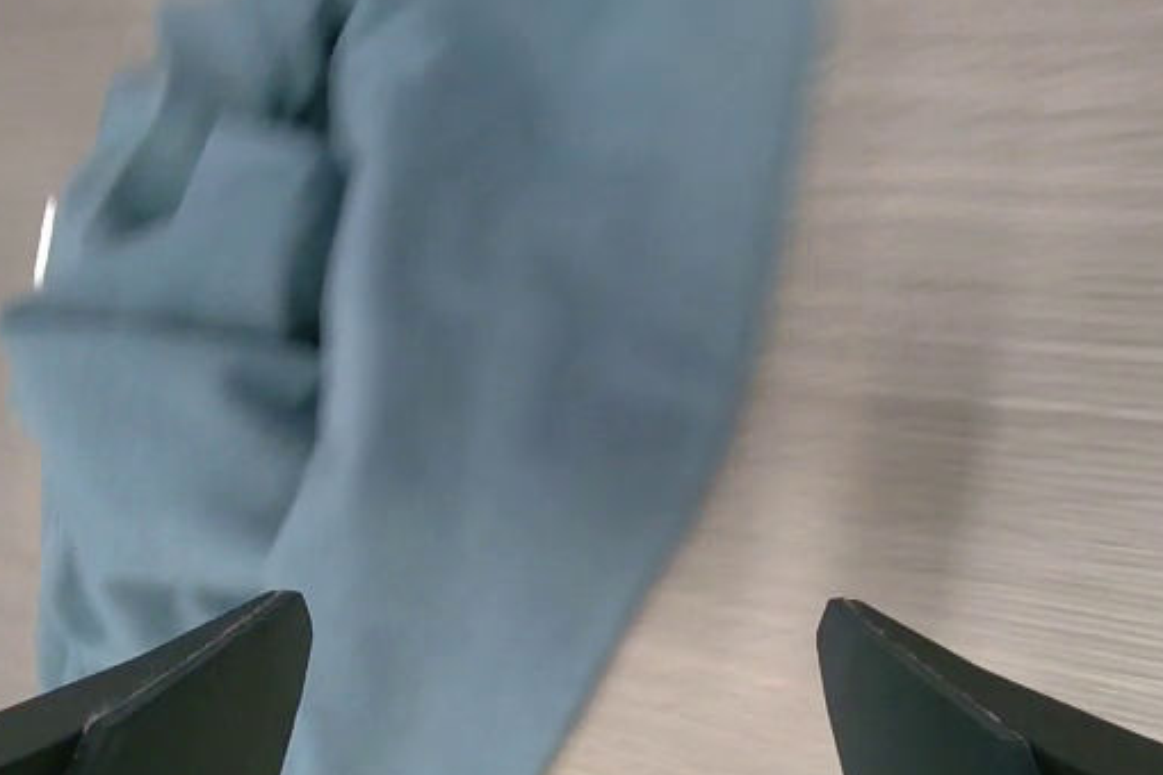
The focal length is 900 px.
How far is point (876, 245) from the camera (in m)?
0.226
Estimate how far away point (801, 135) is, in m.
0.231
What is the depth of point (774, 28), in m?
0.231
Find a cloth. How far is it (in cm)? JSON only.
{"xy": [384, 338], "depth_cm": 21.4}
